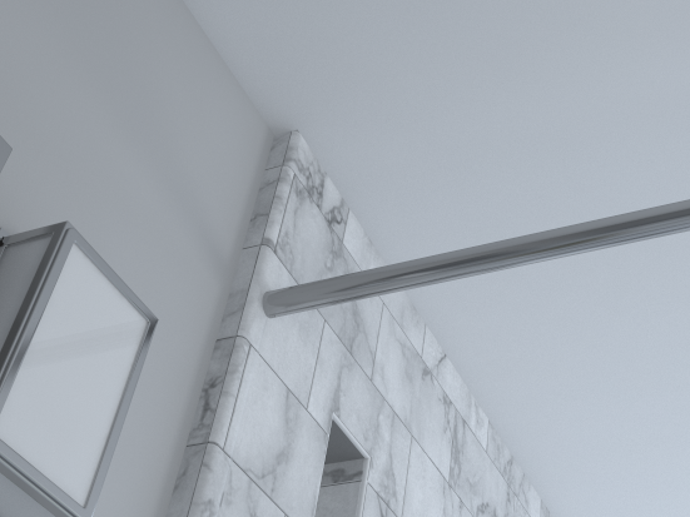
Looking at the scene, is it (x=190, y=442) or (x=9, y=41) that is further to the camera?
(x=190, y=442)

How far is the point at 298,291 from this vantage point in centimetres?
150

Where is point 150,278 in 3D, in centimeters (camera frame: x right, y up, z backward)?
(-23, -2, -138)

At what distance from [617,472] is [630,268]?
1.06m

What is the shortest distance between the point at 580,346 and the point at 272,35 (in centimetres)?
448

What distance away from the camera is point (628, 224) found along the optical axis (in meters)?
1.31

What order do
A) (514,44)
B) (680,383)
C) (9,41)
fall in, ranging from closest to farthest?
(9,41) → (514,44) → (680,383)

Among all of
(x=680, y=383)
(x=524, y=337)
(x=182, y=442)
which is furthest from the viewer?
(x=524, y=337)

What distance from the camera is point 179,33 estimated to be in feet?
5.09

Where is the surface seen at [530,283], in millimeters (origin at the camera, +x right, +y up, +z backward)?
(1005, -137, -5965)

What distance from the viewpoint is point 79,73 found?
1.33 m

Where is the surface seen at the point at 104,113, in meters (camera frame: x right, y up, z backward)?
(-0.29, 0.17, -1.36)

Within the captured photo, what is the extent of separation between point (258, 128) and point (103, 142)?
0.39 m

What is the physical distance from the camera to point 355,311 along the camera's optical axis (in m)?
6.08

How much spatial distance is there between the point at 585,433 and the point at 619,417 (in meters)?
0.20

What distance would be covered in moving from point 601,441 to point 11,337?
5.02 m

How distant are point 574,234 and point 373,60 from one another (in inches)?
17.3

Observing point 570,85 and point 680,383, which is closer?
point 570,85

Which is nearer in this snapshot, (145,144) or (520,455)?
(145,144)

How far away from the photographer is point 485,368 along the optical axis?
19.7ft

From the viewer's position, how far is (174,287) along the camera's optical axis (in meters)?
1.42

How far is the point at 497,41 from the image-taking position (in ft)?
5.06

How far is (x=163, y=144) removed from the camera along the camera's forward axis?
1460 mm
